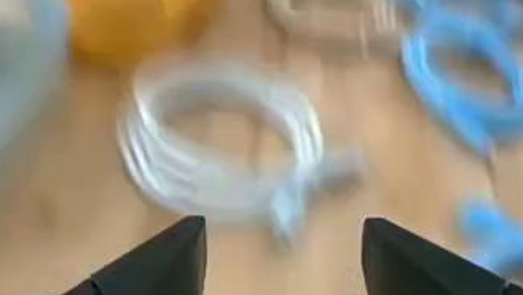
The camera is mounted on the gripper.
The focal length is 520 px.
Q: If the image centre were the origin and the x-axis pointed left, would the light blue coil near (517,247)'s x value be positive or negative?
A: negative
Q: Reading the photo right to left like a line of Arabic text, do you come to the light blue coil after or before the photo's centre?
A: before
